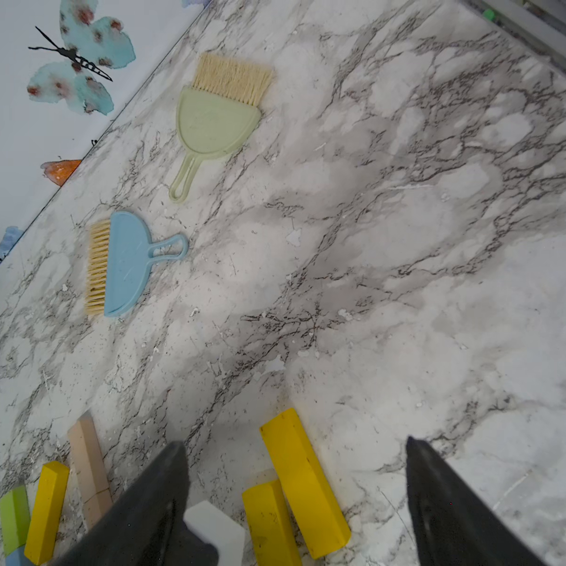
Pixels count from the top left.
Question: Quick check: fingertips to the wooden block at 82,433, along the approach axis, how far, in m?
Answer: approx. 0.176m

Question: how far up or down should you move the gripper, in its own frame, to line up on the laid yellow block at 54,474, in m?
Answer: 0.251m down

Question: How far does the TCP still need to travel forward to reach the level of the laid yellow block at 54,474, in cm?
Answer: approx. 16.2cm

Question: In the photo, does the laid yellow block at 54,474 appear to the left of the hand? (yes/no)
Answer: yes

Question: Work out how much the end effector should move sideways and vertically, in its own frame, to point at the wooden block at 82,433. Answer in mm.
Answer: 226mm to the left; 206mm down

